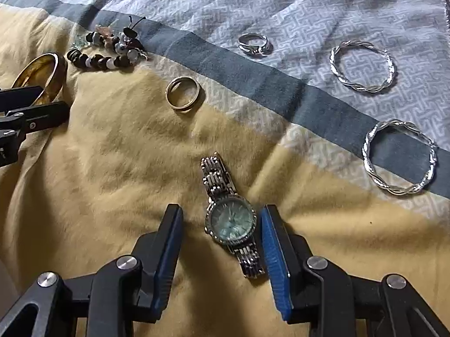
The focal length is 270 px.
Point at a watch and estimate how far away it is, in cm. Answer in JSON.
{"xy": [231, 217], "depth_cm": 11.2}
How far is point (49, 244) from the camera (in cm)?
11.7
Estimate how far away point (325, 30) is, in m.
0.15
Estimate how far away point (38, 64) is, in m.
0.20
